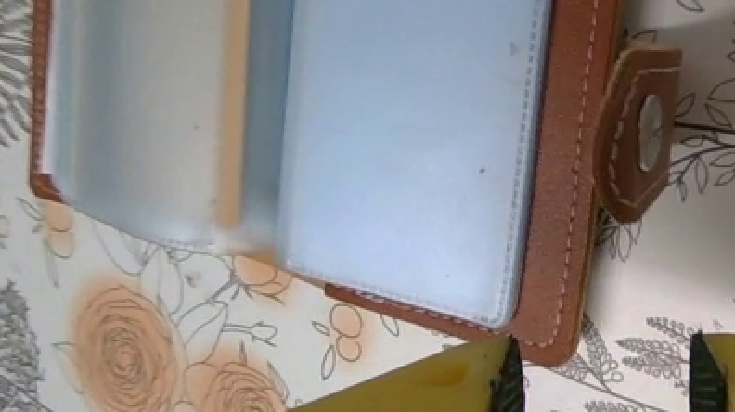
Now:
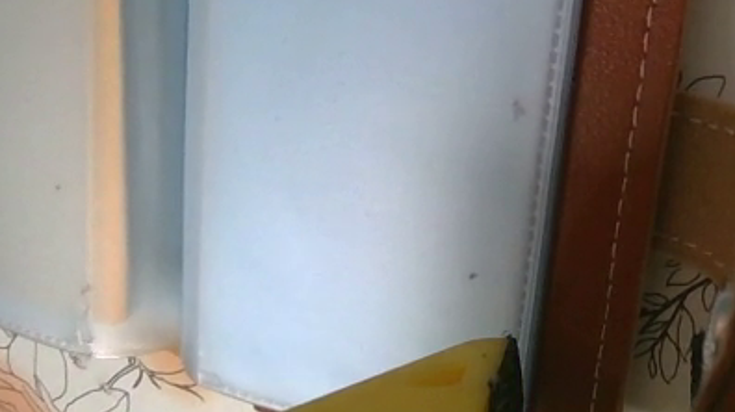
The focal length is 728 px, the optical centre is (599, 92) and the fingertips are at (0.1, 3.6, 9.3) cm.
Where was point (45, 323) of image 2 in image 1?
[178, 230]
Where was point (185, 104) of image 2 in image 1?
[288, 66]
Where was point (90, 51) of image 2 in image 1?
[225, 27]
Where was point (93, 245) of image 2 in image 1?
[218, 171]
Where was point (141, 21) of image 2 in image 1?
[262, 8]
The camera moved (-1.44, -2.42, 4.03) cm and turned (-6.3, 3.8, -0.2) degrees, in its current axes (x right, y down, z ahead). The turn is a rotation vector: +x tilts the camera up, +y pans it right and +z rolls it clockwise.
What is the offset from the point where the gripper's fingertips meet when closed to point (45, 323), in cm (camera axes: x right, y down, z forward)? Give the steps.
Same point in image 1: (178, 230)
Lens distortion: small
With the camera's turn undone = (178, 230) rotated by (6.3, -3.8, 0.2) degrees = (117, 151)
Shift in y = 151 - 323 = -172 px
Pixels from centre = 151 - 92 = 59 px
Depth = (focal length * move down - pixels from centre * move ahead) / shift = (728 * (-2.42) - 59 * 4.03) / (-172) = (-1761.76 - 237.77) / (-172) = -1999.53 / (-172) = 11.6 cm
Right of the camera ≈ -9.0 cm
Down from the camera ≈ 3.8 cm
From the fingertips = (right, down, depth) - fingertips = (-9.0, 3.8, 11.6) - (0.1, 3.6, 9.3) = (-9.1, 0.2, 2.3) cm
Between the fingers? no
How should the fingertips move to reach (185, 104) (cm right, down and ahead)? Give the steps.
Same point in image 1: (288, 66)
Lens distortion: small
With the camera's turn undone = (288, 66) rotated by (6.3, -3.8, 0.2) degrees = (226, -18)
Shift in y = -18 - 104 = -122 px
Pixels from centre = -18 - 92 = -110 px
Depth = (focal length * move down - pixels from centre * move ahead) / shift = (728 * (-2.42) - (-110) * 4.03) / (-122) = (-1761.76 - (-443.3)) / (-122) = -1318.46 / (-122) = 10.8 cm
Right of the camera = (x - centre x) * depth / focal length = (185 - 599) * 10.8 / 728 = -6.1 cm
Down from the camera = (y - centre y) * depth / focal length = (104 - 92) * 10.8 / 728 = 0.2 cm
From the fingertips = (right, down, depth) - fingertips = (-6.1, 0.2, 10.8) - (0.1, 3.6, 9.3) = (-6.2, -3.4, 1.5) cm
Between the fingers? no
